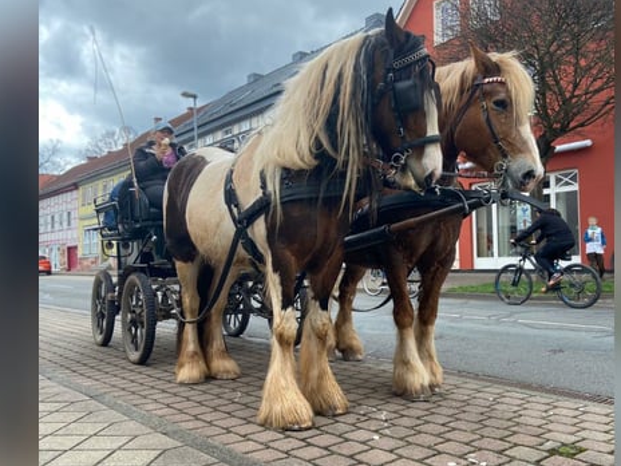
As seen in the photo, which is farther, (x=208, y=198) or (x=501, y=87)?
(x=208, y=198)

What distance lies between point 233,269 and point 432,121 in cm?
209

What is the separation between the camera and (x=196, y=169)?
17.2ft

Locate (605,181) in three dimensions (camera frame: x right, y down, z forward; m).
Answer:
(7.29, -1.26, 14.75)

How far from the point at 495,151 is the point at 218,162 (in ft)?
7.28

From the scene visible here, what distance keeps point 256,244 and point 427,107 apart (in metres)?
1.33

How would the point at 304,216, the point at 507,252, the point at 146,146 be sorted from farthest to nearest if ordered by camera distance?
1. the point at 507,252
2. the point at 146,146
3. the point at 304,216

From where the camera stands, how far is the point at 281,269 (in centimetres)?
351

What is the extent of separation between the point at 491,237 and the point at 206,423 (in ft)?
56.9

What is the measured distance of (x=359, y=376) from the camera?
4.90 m

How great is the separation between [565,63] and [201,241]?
10889 mm

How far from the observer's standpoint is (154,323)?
544 cm

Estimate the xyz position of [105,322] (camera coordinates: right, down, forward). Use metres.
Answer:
(-2.41, 1.05, 7.13)

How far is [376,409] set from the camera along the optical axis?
12.3ft

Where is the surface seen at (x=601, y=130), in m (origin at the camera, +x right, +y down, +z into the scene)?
(7.39, -2.59, 15.20)

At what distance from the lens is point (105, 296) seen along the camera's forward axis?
7070mm

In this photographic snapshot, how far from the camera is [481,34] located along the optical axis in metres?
13.5

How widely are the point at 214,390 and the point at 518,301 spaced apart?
8.63m

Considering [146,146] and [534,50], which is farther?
[534,50]

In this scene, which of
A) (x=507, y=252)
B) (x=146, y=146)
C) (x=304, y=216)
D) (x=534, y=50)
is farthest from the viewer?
(x=507, y=252)

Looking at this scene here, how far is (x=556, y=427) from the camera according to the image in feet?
10.6

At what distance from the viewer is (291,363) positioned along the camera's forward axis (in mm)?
3533

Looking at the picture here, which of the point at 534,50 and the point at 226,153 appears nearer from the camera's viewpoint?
the point at 226,153
